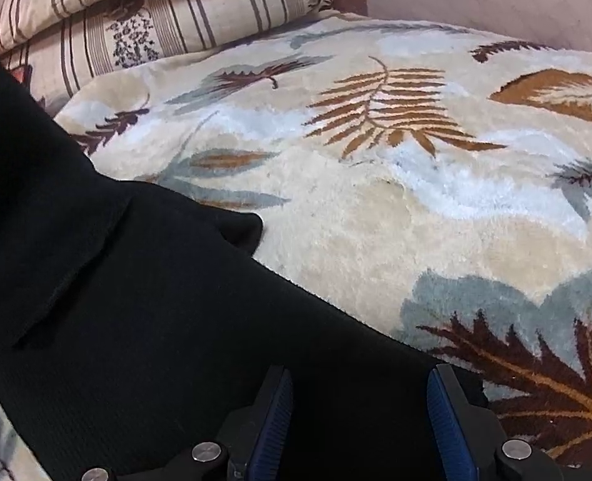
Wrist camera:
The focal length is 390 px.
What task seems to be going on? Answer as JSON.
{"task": "handling a black cloth item, perhaps folding it or picking it up"}
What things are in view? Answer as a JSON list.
["black cloth or garment", "leaf-patterned blanket", "striped cushion or fabric", "gripper fingers"]
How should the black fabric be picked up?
Pinch an edge and lift gently.
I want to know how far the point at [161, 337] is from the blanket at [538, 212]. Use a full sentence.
The vector from the point at [161, 337] to the blanket at [538, 212] has a length of 6.9 inches.
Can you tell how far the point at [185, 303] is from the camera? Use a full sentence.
Seen from the camera, the point at [185, 303] lies at a depth of 5.2 inches.
